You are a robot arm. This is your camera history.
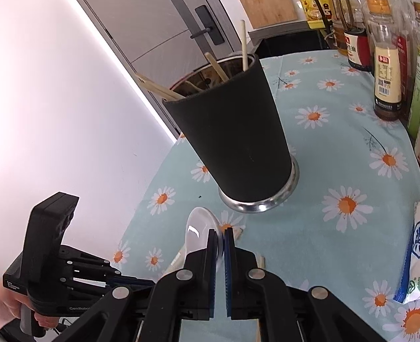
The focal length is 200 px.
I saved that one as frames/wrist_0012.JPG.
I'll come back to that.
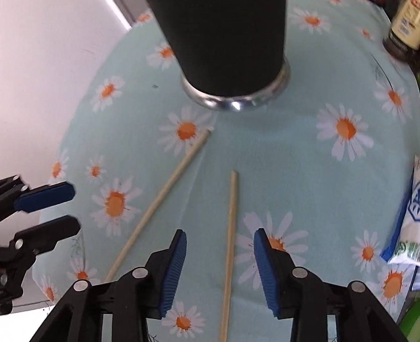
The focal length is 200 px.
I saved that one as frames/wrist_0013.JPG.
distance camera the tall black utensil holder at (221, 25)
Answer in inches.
4.1 in

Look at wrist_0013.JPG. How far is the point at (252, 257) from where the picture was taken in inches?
5.9 in

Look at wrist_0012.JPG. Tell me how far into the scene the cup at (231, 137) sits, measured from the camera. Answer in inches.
7.2 in

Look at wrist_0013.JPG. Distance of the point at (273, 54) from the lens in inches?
5.6 in

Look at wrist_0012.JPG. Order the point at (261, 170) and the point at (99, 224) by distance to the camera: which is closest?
the point at (261, 170)

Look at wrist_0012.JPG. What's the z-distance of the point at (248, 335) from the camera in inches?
5.9 in

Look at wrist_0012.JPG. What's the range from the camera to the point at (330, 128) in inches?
11.1 in

